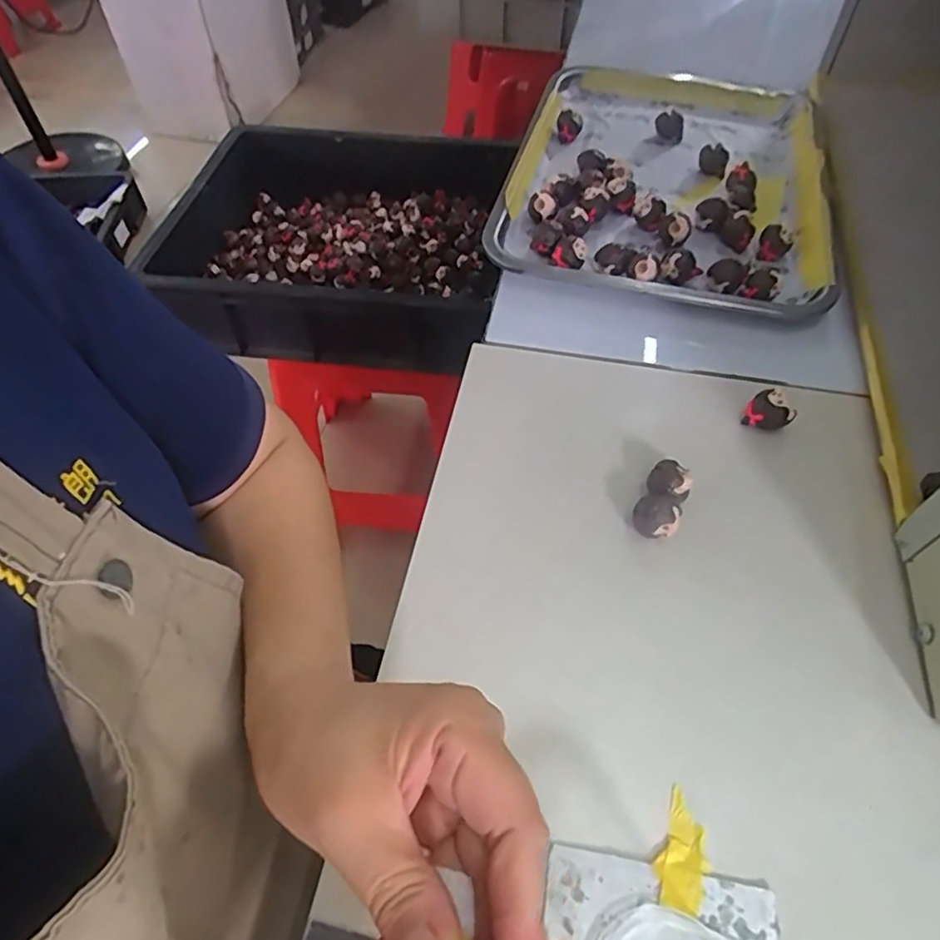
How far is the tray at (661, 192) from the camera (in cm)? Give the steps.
Edge pixels: (485, 225), (839, 287)
Real size ≈ 32.1 cm
Apparent size = √((839 − 485)² + (287 − 225)²) = 359 px
Focal length ≈ 630 px
Distance = focal length × real size / apparent size = 630 × 32.1 / 359 = 56.3 cm
